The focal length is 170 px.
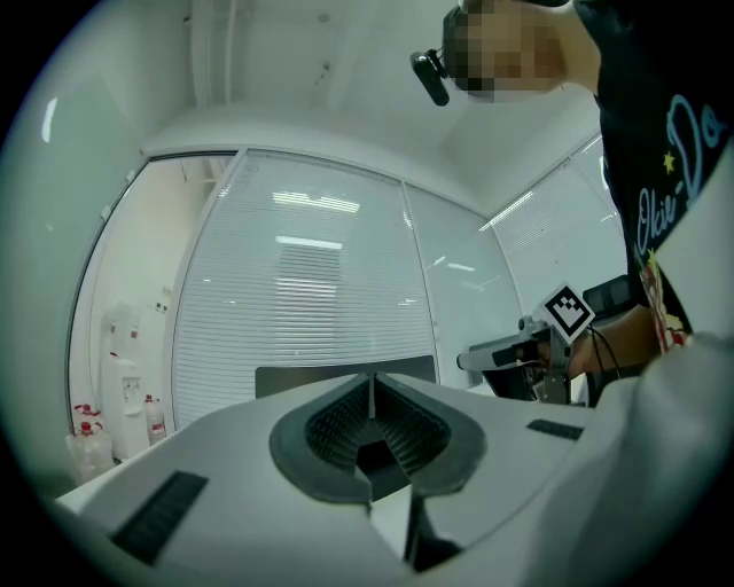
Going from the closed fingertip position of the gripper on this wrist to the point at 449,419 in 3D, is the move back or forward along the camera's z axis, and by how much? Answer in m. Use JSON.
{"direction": "back", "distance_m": 0.060}

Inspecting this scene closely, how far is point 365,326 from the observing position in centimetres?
79.0

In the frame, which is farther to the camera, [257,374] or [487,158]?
[487,158]

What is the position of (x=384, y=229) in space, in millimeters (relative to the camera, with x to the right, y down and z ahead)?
(96, -383, 1052)

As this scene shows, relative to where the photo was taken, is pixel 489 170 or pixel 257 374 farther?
pixel 489 170

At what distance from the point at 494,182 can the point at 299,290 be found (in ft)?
7.483

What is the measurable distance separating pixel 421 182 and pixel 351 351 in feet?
4.979

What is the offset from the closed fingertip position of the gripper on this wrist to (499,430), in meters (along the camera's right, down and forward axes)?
(0.035, -0.007, -0.070)

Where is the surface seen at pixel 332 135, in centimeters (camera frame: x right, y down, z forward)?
(-33.7, -139.2, 122.8)

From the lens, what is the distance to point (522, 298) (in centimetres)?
139.7

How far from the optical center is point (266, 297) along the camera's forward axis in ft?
2.189

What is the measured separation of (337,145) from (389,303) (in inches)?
54.70

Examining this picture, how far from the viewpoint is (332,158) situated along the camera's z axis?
108.3 centimetres

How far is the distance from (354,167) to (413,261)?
874mm

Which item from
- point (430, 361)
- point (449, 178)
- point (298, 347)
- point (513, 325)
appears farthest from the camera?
point (449, 178)

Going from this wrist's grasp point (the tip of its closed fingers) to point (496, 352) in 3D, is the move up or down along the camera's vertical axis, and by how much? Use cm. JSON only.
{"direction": "down", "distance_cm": 2.7}

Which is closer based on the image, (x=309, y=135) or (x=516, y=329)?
(x=309, y=135)

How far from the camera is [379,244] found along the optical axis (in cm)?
99.1

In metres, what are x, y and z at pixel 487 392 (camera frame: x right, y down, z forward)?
(0.621, 0.538, 0.725)

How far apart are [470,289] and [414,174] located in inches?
45.03

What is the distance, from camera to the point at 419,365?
78.1 cm

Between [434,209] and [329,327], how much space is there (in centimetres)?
128.1

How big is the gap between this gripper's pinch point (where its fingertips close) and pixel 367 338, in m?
0.684

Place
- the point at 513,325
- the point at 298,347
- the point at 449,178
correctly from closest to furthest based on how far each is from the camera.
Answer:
1. the point at 298,347
2. the point at 513,325
3. the point at 449,178

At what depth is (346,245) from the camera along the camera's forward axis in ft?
2.978

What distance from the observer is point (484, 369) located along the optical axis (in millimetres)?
195

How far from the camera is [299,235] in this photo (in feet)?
2.704
